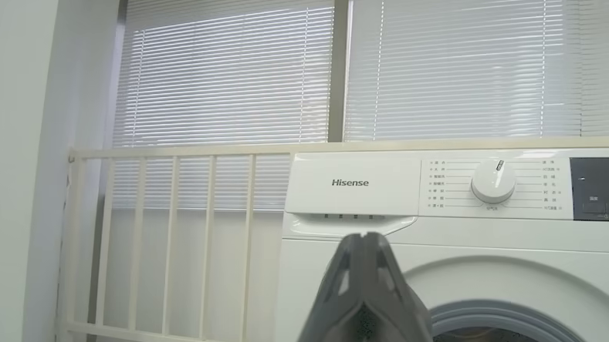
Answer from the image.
[INFO] nearest pick (the dial located at (493, 180), the pale railing located at (170, 246)): the dial
[INFO] farther from camera (the spot at (469, 222) vs the spot at (82, 137)): the spot at (82, 137)
[INFO] far object the spot at (539, 125) vs the spot at (333, 37): the spot at (333, 37)
[INFO] the spot at (92, 289) camera distance: 177 centimeters
